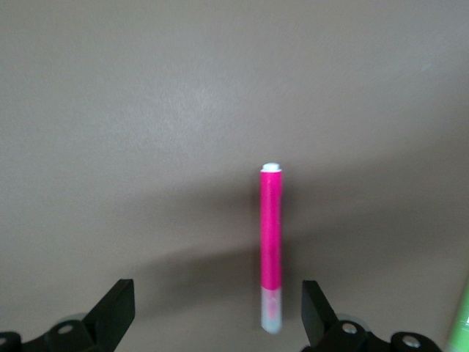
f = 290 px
**Question:** sideways move needed to align with the pink marker at (271, 242)?
A) 3.6 centimetres left
B) 3.6 centimetres right
**Answer:** B) 3.6 centimetres right

**Question:** How far ahead of the fingertips is the pink marker at (271, 242), measured along the gripper's pointing direction?
A) 3.1 centimetres
B) 1.9 centimetres
C) 5.0 centimetres
D) 8.0 centimetres
**Answer:** C) 5.0 centimetres

**Question:** In the wrist-mounted camera's picture, how far above or below the tool's aim does the pink marker at (271, 242) appear?
**Answer:** 1.1 centimetres up.

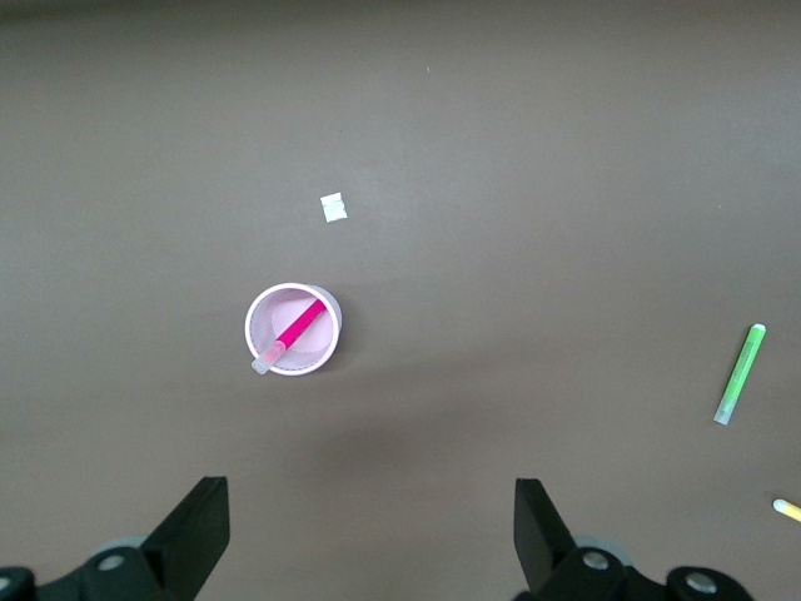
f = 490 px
**Question:** sideways move needed to align with the small white scrap at (334, 207)?
A) 7.0 centimetres right
B) 7.0 centimetres left
**Answer:** B) 7.0 centimetres left

**Question:** How far ahead of the fingertips is the small white scrap at (334, 207), measured along the gripper's pointing direction?
A) 22.4 centimetres
B) 40.5 centimetres
**Answer:** B) 40.5 centimetres

**Question:** In the wrist-mounted camera's picture, how far above or below the tool's aim does the small white scrap at (334, 207) appear?
A) 14.0 centimetres up
B) 14.0 centimetres down
**Answer:** A) 14.0 centimetres up

